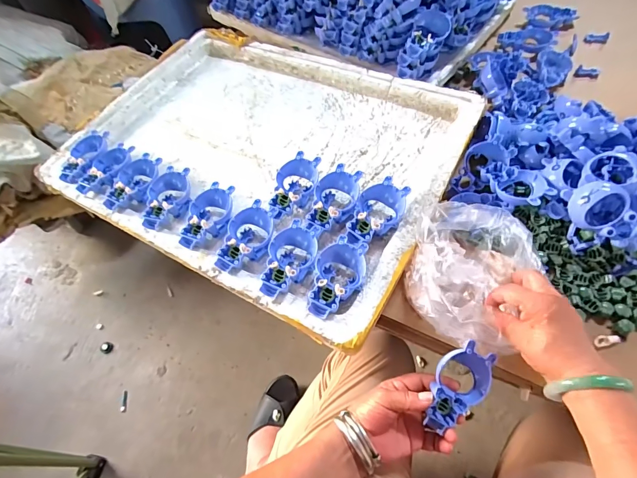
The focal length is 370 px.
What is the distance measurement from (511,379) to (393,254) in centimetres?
19.3

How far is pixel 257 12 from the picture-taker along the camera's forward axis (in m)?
0.750

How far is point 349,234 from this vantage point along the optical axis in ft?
1.547

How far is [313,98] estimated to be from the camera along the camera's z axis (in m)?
0.649

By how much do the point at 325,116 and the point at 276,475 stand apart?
51.4cm

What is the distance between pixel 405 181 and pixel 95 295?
36.79 inches

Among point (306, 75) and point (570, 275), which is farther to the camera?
point (306, 75)

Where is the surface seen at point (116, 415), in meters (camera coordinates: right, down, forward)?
(-0.475, 0.416, 0.864)

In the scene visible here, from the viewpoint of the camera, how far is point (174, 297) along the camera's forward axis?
3.299 feet

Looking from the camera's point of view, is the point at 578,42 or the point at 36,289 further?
the point at 36,289

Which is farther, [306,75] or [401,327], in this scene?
[306,75]

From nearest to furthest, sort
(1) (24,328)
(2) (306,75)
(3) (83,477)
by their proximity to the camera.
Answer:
(2) (306,75) < (3) (83,477) < (1) (24,328)

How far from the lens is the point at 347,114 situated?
61.9 cm

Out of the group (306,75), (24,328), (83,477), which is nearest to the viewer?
(306,75)

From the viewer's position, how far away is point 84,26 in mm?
1437

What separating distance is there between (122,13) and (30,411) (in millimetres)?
1072

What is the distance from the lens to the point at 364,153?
0.567 m

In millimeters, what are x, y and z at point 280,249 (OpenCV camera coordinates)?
(-50, 14, 486)

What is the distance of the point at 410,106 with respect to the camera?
23.98 inches

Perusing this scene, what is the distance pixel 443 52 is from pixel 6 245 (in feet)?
4.356

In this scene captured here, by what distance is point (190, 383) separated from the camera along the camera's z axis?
88.8cm

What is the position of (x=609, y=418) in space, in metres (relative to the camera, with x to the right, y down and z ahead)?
(0.243, 0.149, 0.306)

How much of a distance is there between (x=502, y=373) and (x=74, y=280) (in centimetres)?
112.6
